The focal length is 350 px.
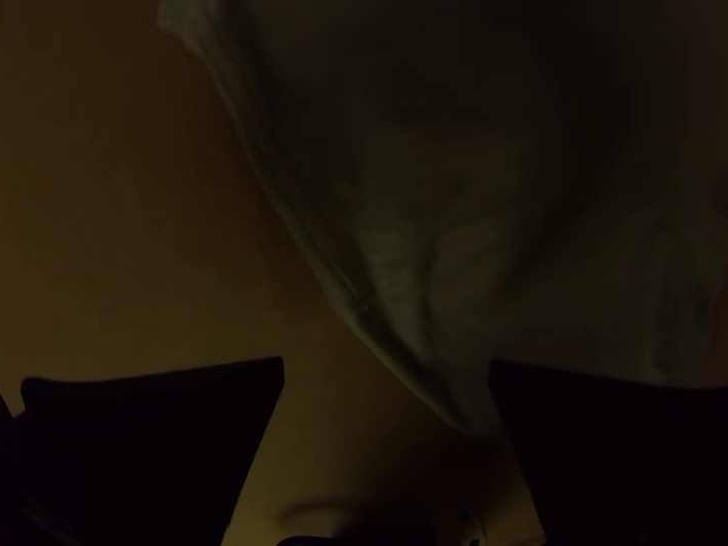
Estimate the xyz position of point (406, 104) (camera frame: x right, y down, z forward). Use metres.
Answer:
(0.015, -0.062, 0.118)

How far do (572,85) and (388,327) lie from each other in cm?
13.4

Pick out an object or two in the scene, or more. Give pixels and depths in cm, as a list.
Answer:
- t-shirt (490, 233): 13.0 cm

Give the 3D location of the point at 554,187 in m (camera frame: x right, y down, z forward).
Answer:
(0.078, -0.036, 0.127)

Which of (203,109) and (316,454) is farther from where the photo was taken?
(316,454)

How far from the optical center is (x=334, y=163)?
0.122 m

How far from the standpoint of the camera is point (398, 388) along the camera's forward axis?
14.6 centimetres

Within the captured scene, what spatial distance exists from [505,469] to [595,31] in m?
0.236

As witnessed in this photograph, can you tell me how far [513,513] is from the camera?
6.68 inches

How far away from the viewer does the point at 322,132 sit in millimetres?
119

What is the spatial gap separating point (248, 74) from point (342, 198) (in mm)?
62

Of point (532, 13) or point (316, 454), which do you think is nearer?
point (532, 13)

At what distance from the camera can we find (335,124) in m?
0.119

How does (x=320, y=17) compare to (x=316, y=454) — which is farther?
(x=316, y=454)

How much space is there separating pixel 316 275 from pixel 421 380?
0.203 feet

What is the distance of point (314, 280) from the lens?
0.135 meters

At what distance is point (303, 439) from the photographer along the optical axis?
0.151 meters

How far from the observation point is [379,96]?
11.7cm
